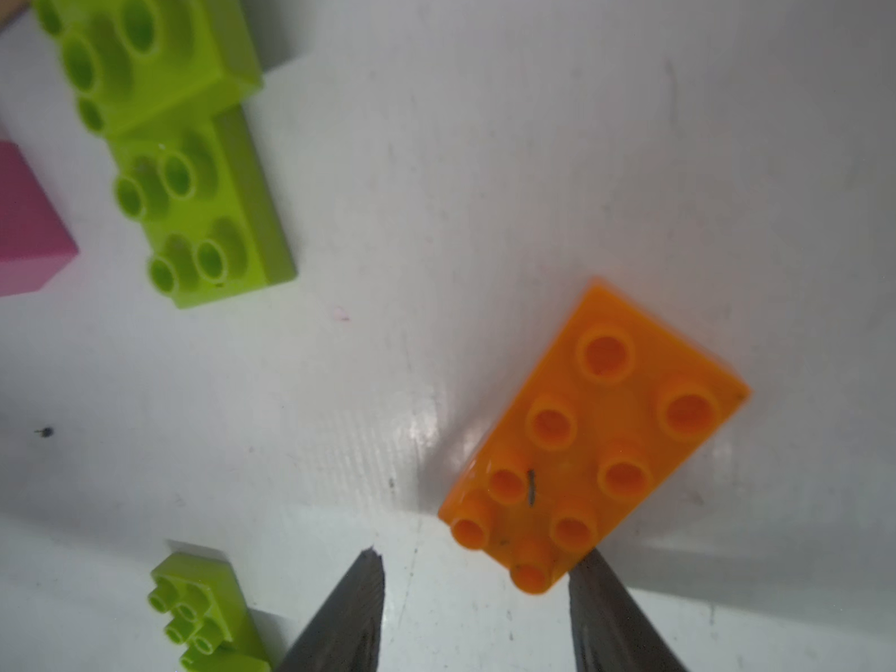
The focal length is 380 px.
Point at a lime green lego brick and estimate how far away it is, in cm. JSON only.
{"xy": [158, 60], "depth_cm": 6.3}
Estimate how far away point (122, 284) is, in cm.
11.2
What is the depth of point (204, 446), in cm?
12.5
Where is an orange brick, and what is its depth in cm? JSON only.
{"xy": [622, 399], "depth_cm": 6.8}
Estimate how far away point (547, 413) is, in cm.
7.3
